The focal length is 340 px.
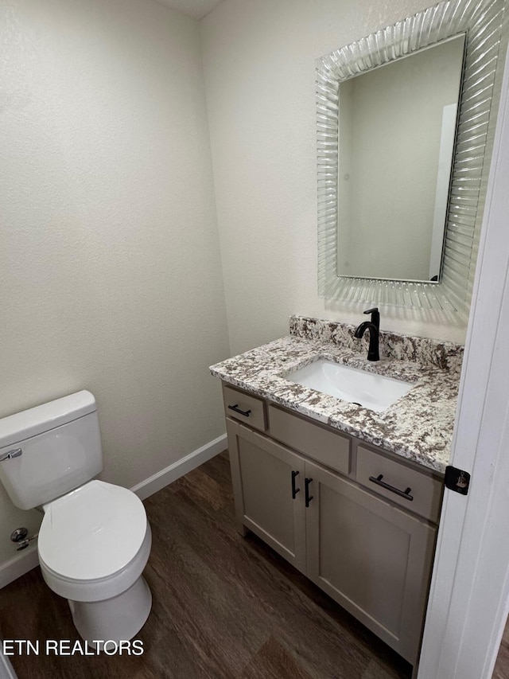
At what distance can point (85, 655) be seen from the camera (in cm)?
126

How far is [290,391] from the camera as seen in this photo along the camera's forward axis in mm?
1168

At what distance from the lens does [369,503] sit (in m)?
1.02

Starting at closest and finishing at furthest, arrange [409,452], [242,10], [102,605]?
[409,452], [102,605], [242,10]

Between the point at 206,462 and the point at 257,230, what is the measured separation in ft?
4.90

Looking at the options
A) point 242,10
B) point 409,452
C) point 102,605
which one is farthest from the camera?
point 242,10

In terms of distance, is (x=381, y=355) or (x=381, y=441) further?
(x=381, y=355)

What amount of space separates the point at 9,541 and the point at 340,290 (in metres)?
1.86

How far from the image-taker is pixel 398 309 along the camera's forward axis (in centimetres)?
135

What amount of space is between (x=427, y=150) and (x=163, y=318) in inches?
54.8

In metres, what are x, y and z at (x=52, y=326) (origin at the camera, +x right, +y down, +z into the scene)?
(-0.88, -0.06, 1.47)

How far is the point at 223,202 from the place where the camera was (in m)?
1.89

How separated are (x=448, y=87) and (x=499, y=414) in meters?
1.04

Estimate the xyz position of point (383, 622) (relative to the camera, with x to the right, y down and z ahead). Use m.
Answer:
(0.43, 0.94, 1.12)

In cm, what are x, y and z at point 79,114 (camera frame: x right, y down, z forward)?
(-72, -93, 140)

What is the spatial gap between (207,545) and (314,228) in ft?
5.21

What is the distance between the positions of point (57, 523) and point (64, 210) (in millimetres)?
1262

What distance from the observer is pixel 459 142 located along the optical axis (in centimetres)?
107

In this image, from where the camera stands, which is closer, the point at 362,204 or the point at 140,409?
the point at 362,204

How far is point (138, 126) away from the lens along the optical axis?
1.56 m

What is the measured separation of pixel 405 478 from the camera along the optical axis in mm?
902

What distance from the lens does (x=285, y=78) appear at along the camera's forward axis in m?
1.42

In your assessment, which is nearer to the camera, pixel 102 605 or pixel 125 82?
pixel 102 605
